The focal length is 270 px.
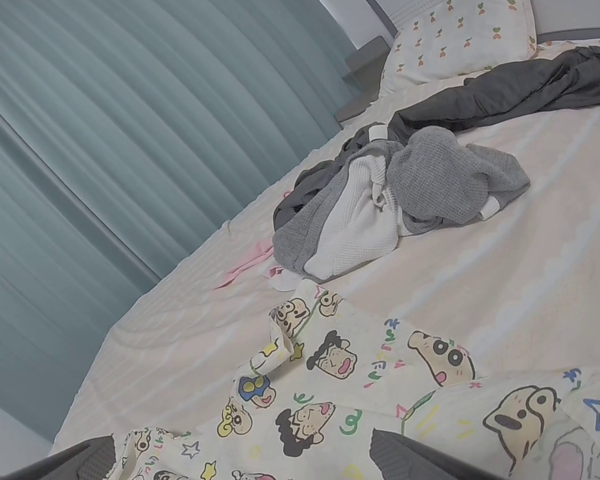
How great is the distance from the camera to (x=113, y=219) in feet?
3.80

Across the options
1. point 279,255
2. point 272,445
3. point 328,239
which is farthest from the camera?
point 279,255

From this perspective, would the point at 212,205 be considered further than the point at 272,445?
Yes

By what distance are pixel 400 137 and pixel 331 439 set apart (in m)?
0.44

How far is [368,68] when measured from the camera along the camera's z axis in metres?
1.39

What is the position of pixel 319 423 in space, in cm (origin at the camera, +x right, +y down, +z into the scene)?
(2.2, 14.1, 18.6)

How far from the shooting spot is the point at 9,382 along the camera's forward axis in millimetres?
948

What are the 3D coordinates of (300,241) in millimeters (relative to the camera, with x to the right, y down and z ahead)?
(1, 1, 357)

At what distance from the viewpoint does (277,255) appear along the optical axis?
394mm

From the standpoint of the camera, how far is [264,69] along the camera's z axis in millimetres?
1338

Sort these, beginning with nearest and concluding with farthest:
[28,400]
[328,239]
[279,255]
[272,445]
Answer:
[272,445] → [328,239] → [279,255] → [28,400]

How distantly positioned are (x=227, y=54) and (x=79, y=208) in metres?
1.07

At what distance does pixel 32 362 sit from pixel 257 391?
1853mm

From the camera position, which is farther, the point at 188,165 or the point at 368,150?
the point at 188,165

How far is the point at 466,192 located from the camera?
268 mm

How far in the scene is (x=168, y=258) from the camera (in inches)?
51.06

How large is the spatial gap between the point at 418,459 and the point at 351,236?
268mm

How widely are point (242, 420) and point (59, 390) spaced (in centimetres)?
187.8

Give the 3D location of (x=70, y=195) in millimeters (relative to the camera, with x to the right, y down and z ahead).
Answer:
(-1095, -283, 1052)

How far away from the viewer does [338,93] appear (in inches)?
62.08

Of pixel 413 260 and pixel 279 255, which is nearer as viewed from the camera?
pixel 413 260

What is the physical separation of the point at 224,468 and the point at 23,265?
1613 millimetres

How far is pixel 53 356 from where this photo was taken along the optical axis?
109.1cm
